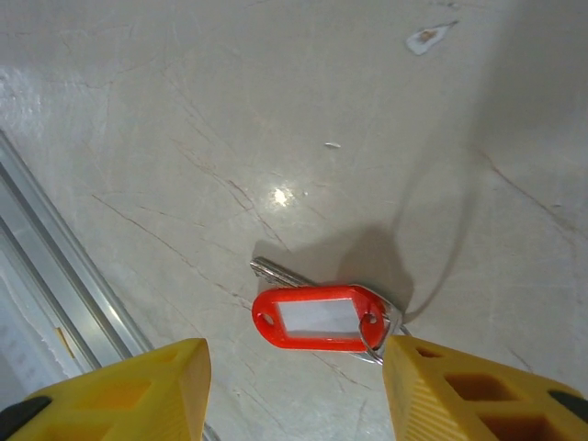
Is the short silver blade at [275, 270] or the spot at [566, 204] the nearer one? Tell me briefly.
I'd say the spot at [566, 204].
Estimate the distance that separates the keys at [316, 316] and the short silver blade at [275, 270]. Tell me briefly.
It's about 0.021 metres.
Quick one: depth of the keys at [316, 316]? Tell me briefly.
Its depth is about 0.120 metres.
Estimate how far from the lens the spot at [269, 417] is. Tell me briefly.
0.144 metres, roughly.
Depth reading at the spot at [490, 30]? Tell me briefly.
Close to 0.081 metres.
